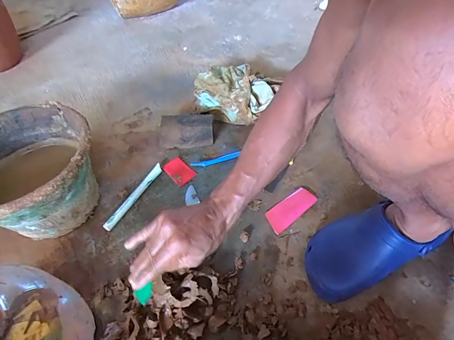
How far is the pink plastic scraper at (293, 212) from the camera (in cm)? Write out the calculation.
Endpoints: (271, 226), (311, 192)
Real size ≈ 10.4 cm
Apparent size = √((311 - 271)² + (226 - 192)²) = 52 px
Focal length ≈ 280 px
Distance = focal length · real size / apparent size = 280 · 10.4 / 52 = 56.0 cm
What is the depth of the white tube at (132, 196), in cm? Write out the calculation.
Endpoints: (161, 167), (105, 229)
Real size ≈ 17.7 cm
Apparent size = √((161 - 105)² + (229 - 167)²) = 84 px
Distance = focal length · real size / apparent size = 280 · 17.7 / 84 = 59.0 cm
